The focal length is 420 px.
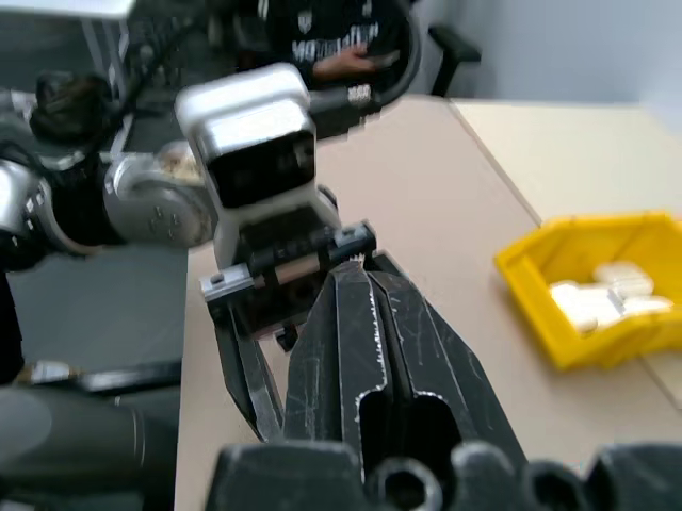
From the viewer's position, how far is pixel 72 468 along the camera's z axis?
0.39 metres

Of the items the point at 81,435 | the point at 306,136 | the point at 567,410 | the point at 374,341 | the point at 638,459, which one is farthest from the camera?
the point at 81,435

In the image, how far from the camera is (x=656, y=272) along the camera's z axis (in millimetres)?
397

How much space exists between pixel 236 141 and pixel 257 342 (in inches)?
3.15

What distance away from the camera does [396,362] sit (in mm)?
64

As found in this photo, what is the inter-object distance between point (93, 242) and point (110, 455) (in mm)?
244

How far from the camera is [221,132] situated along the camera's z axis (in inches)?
5.69

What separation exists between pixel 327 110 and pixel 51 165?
21.4 centimetres

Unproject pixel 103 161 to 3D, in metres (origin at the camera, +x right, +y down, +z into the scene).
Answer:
(-0.154, -0.062, 0.277)

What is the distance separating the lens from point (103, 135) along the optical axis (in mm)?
262

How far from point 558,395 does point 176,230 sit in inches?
12.18

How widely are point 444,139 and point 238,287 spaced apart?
1.625ft

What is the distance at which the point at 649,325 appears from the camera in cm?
29.3

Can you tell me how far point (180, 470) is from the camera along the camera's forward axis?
0.25 metres

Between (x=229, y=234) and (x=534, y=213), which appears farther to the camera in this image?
(x=534, y=213)

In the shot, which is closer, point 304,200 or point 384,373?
point 384,373

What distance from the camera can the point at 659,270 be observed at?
397mm

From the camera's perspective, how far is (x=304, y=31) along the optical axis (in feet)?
3.57

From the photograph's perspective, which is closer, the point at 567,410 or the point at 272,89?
the point at 272,89

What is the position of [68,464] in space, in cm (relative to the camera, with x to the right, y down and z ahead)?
(-24.7, 19.4, 38.2)

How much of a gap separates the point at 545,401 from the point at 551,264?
12.9 centimetres

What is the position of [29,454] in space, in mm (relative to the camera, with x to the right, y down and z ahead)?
(-266, 173, 360)

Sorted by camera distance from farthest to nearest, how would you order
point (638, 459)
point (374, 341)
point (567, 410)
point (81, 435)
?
point (81, 435) > point (567, 410) > point (374, 341) > point (638, 459)
